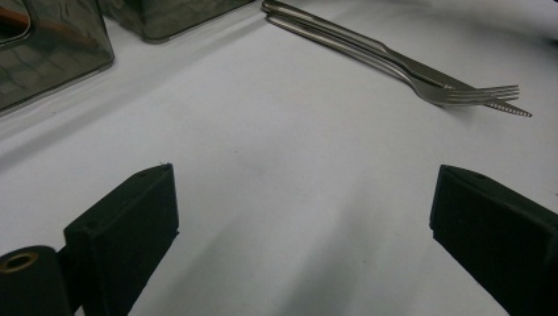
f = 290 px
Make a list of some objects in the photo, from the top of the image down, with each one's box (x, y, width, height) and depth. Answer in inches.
- transparent gray plastic bin: [0, 0, 114, 113], 5.8 in
- metal table knife: [262, 0, 270, 117], 8.7 in
- metal fork: [267, 13, 252, 94], 8.2 in

